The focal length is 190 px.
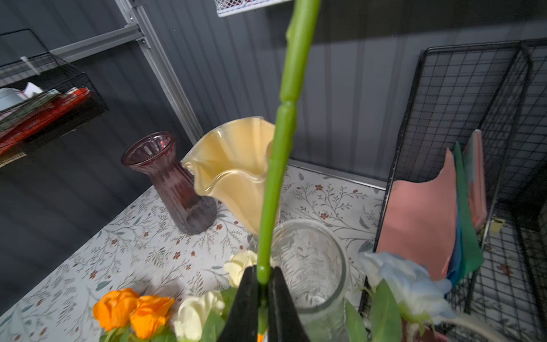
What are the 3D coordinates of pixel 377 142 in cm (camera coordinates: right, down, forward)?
(23.0, -4.8, 39.2)

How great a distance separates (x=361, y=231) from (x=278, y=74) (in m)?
0.35

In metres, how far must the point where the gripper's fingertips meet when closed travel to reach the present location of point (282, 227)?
0.10

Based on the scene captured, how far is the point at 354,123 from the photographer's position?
1.298 ft

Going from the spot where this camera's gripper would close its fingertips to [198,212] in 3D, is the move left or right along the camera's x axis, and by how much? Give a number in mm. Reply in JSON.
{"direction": "left", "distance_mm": 144}

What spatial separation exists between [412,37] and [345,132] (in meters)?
0.18

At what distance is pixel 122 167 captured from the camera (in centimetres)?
61.5

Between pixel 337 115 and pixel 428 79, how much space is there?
0.503 feet

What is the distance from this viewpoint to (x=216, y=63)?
0.51m

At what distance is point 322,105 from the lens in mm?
411

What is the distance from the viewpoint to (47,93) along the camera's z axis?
1.122ft

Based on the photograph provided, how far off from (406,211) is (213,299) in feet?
1.21

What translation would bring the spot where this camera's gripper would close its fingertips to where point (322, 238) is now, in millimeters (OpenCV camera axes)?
(54, 13, 89)

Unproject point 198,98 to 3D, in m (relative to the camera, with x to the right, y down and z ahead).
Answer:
(-0.226, -0.217, 0.653)

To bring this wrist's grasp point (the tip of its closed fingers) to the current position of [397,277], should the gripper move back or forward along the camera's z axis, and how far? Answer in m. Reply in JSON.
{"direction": "forward", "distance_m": 0.099}

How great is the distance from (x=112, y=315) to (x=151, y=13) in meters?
0.66

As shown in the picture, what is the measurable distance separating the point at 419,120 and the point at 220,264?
0.44 meters

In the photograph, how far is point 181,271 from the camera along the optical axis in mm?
396

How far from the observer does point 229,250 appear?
1.325 ft

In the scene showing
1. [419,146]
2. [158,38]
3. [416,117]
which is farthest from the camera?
[158,38]

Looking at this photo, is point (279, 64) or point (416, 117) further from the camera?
point (279, 64)

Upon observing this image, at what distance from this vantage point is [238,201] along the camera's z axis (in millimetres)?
241

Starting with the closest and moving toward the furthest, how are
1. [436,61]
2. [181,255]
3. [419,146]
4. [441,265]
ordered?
[441,265] < [436,61] < [419,146] < [181,255]

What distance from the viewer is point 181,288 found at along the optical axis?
371 millimetres

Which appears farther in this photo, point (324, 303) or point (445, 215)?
point (445, 215)

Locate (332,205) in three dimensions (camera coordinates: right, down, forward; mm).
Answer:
(149, 78, 424)

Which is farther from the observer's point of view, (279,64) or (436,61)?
(279,64)
